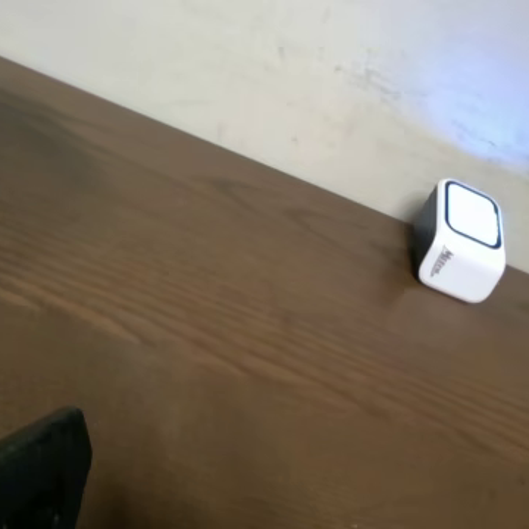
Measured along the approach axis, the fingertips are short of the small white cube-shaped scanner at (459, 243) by 39 centimetres.
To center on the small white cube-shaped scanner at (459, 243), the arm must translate right.
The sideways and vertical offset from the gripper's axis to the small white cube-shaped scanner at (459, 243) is 15 centimetres right and 13 centimetres down.
